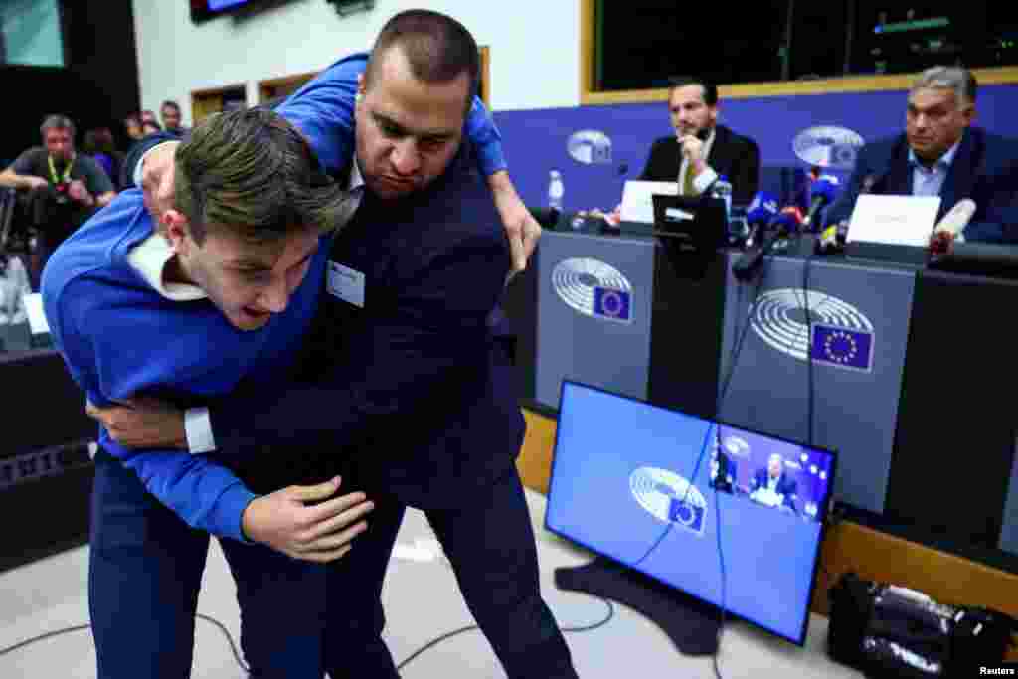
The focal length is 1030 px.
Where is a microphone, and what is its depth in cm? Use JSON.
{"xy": [758, 254], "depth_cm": 331.0}
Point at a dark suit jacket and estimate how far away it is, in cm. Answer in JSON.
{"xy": [402, 356], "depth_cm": 218.2}
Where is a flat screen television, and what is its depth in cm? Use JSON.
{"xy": [693, 504], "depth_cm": 340.3}
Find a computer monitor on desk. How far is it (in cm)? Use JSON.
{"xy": [690, 223], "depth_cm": 341.7}
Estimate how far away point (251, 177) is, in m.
1.900
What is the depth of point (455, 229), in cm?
217.4
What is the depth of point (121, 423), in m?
2.136
